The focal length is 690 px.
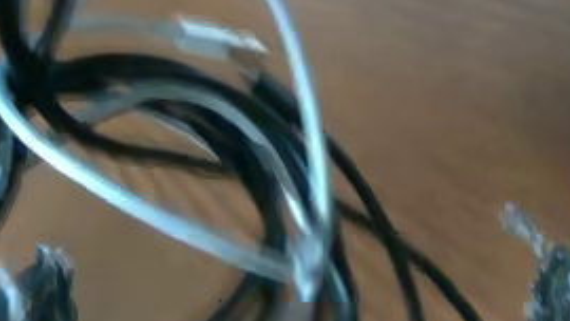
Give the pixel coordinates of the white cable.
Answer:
(311, 134)

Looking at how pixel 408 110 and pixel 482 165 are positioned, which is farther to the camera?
pixel 408 110

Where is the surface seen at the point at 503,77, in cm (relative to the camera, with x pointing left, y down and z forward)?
(-11.9, -4.6, 37.0)

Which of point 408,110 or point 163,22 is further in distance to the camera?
point 163,22

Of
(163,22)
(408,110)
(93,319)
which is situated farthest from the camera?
(163,22)

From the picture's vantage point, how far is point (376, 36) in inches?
17.65

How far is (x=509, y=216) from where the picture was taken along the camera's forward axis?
32.2 cm

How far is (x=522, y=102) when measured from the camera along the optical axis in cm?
35.4

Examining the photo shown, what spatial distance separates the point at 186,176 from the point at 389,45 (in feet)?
0.54

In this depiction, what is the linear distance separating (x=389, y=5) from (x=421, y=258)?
19.7cm

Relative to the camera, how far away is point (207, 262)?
0.41m

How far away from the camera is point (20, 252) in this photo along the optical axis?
535 millimetres

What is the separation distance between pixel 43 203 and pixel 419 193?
0.33 metres

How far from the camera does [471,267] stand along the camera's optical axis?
12.51 inches

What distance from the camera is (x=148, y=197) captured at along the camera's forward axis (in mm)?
482

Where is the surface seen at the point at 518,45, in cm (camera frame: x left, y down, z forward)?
(-13.0, -6.4, 37.7)

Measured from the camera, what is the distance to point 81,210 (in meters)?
0.52

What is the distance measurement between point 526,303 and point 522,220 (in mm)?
39
